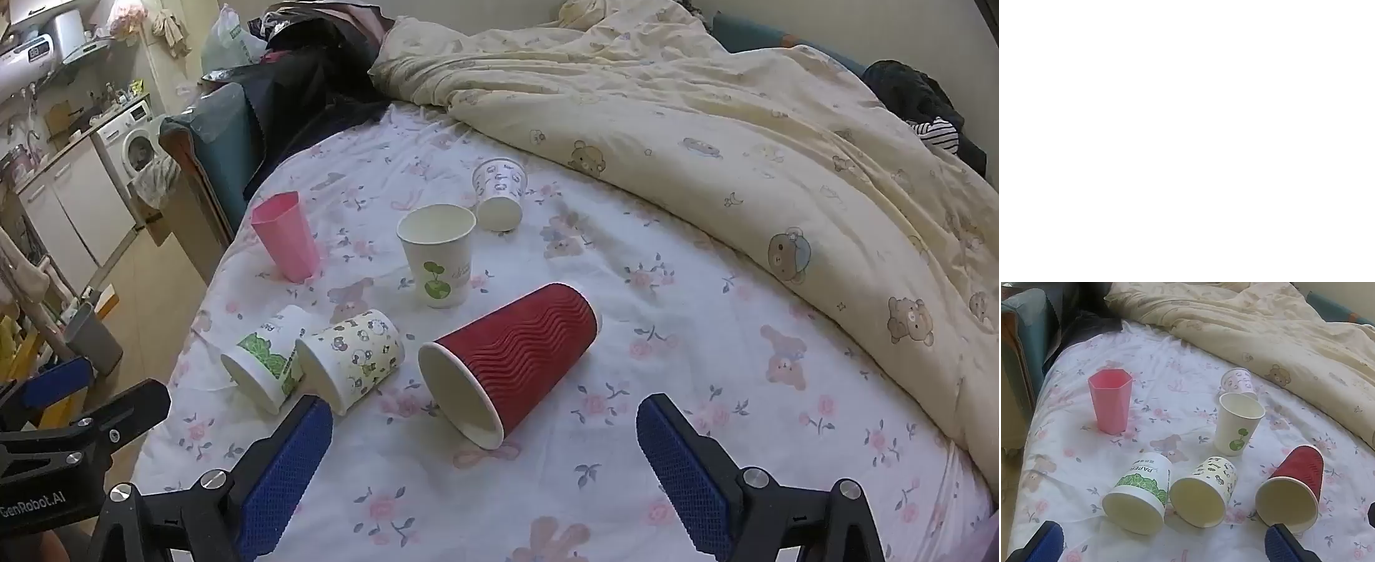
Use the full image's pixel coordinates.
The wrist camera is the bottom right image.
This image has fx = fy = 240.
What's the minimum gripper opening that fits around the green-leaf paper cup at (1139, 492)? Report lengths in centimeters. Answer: about 5.9 centimeters
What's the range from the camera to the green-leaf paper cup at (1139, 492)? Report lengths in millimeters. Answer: about 236 millimeters
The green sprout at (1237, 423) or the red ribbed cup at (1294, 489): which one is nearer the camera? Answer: the red ribbed cup
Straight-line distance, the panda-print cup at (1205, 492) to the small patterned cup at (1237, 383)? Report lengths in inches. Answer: about 10.9 inches
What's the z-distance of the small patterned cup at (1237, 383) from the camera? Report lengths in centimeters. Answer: about 43.3 centimeters
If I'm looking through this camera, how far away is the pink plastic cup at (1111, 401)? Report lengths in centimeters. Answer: about 33.8 centimeters
